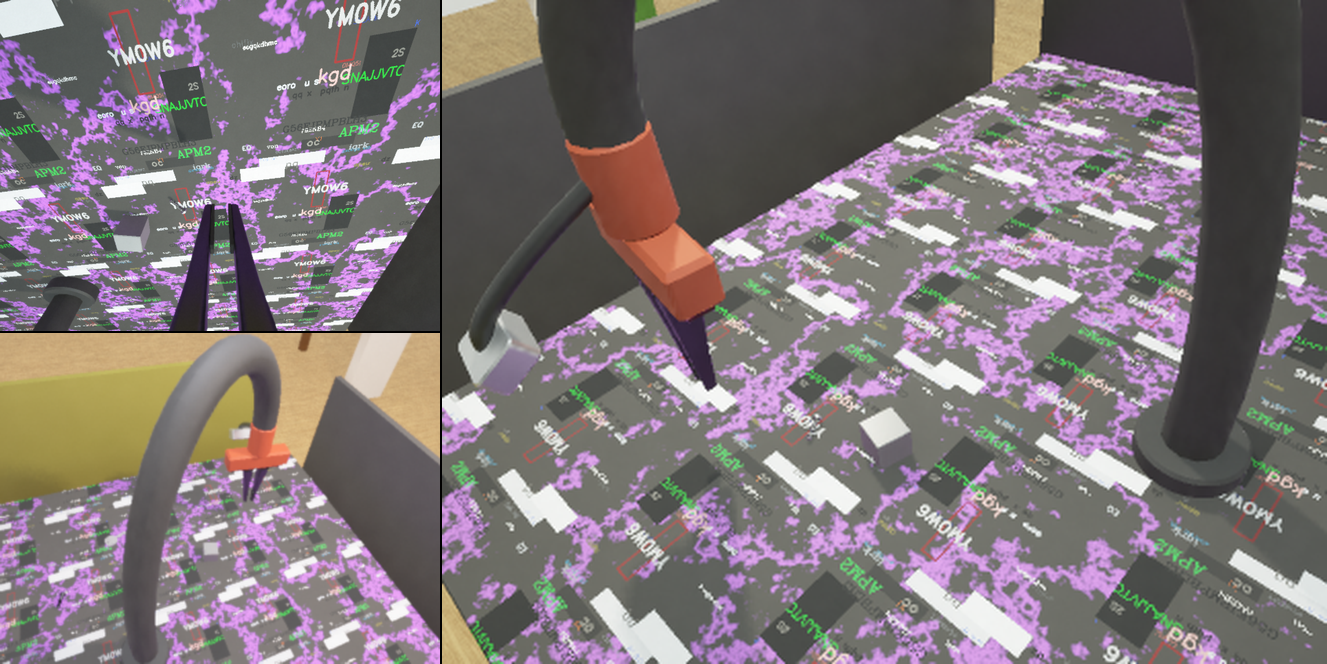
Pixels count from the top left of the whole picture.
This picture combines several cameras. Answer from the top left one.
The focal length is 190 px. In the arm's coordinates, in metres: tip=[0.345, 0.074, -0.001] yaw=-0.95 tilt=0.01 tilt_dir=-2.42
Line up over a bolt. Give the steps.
Bolt: pixel (179, 206)
Going straight down, the gripper lands at: (220, 162)
Error right in the picture ~ -0.054 m
Error up in the picture ~ -0.062 m
Picture right, in the arm's axes = (cos(yaw), sin(yaw)) = (cos(-0.95), sin(-0.95)) = (0.582, -0.813)
Picture up, in the arm's axes = (-sin(yaw), cos(yaw)) = (0.813, 0.582)
Move = error right * picture right + error up * picture up = -0.054 * (0.582, -0.813) + (-0.062) * (0.813, 0.582) = (-0.082, 0.008) m
New position = tip + move = (0.345, 0.074) + (-0.082, 0.008) = (0.263, 0.082) m
Distance to move = sqrt((-0.082)**2 + 0.008**2) = 0.082 m
Already lined up (within 0.02 m)? 0.082 >= 0.02, so no
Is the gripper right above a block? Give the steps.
Block: pixel (132, 233)
Going straight down, the gripper lands at: (220, 162)
Error right in the picture ~ -0.110 m
Error up in the picture ~ -0.083 m
Picture right, in the arm's axes = (cos(yaw), sin(yaw)) = (cos(-0.95), sin(-0.95)) = (0.582, -0.813)
Picture up, in the arm's axes = (-sin(yaw), cos(yaw)) = (0.813, 0.582)
Move = error right * picture right + error up * picture up = -0.110 * (0.582, -0.813) + (-0.083) * (0.813, 0.582) = (-0.131, 0.041) m
New position = tip + move = (0.345, 0.074) + (-0.131, 0.041) = (0.214, 0.115) m
Distance to move = sqrt((-0.131)**2 + 0.041**2) = 0.137 m
Lined up (within 0.02 m)? 0.137 >= 0.02, so no
